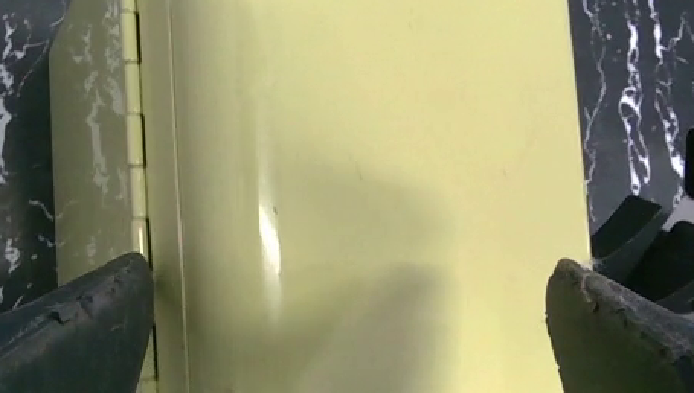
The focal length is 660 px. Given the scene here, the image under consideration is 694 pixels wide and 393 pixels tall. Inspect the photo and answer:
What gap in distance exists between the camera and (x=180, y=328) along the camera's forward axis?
0.489 feet

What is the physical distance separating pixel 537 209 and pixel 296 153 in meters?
0.087

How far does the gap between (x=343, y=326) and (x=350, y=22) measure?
76 millimetres

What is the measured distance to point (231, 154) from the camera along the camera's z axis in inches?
5.78

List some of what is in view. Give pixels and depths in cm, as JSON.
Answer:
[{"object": "green box", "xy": [333, 95], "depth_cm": 16.2}]

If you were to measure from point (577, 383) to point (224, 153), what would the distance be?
8.8 centimetres

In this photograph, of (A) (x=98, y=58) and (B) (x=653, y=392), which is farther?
(A) (x=98, y=58)

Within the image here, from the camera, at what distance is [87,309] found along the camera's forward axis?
11.4 centimetres

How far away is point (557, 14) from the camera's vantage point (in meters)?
0.220

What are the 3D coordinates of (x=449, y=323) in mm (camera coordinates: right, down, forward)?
(27, 34, 176)

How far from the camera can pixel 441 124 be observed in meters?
0.183

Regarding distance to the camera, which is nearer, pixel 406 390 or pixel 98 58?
pixel 406 390

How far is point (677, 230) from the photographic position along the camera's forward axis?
32.0 centimetres

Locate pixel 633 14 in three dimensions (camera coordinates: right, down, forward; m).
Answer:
(0.235, -0.150, 0.533)

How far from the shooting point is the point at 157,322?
15.5cm

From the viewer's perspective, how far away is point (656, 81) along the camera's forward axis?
0.541 meters

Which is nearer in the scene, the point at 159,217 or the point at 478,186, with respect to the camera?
the point at 159,217

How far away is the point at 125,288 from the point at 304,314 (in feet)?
0.130
